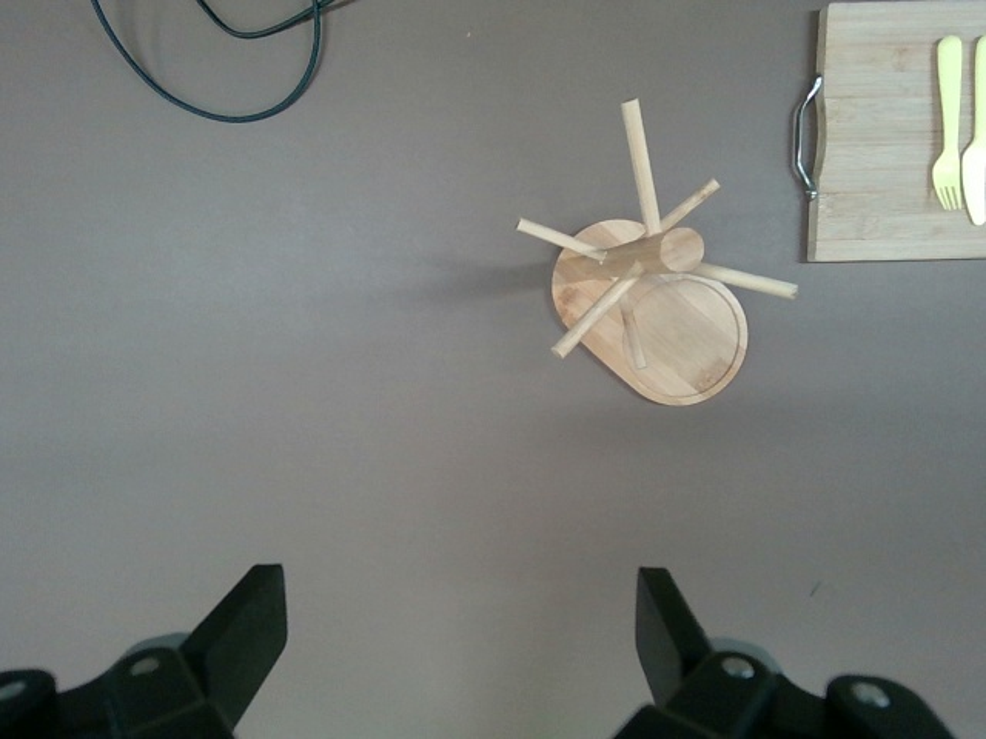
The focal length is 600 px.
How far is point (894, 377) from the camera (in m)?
0.626
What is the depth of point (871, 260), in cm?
60.7
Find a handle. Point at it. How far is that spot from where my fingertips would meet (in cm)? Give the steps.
Where the fingertips would meet: pixel (460, 601), depth ≈ 16.4 cm
Handle: pixel (949, 46), depth ≈ 55.8 cm
Ahead = object depth - fingertip depth = 55.8 - 16.4 = 39.4 cm
Right of the fingertips ≈ 43.4 cm
Down from the fingertips ≈ -37.1 cm
Distance = √(ahead² + right² + down²) = √(39.4² + 43.4² + (-37.1)²) = 69.4 cm
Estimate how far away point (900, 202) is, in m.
0.583
